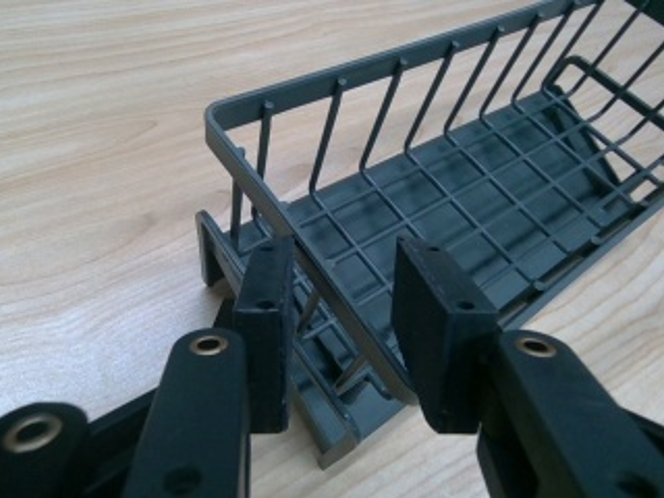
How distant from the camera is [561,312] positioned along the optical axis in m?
0.239

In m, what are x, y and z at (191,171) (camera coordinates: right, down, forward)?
(-0.075, -0.042, 0.237)

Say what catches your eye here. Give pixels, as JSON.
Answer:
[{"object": "basket", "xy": [484, 177]}]

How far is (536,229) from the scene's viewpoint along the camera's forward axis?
23.9 centimetres

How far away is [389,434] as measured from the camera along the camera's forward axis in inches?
7.43

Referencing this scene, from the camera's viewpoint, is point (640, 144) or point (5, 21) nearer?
point (5, 21)

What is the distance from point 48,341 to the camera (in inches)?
6.91

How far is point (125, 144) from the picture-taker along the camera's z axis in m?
0.237

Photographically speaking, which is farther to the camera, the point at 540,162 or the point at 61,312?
the point at 540,162

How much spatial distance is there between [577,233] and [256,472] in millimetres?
197

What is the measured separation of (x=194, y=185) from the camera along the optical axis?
0.761 ft

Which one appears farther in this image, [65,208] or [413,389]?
[65,208]

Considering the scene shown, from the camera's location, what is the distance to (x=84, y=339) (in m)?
0.179

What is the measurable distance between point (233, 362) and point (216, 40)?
290 mm

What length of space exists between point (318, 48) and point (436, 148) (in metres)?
0.124

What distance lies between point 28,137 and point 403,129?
0.215 metres

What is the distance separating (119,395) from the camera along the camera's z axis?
17.2cm

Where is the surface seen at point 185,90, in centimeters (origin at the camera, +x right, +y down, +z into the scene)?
(-8.9, -9.7, 26.9)
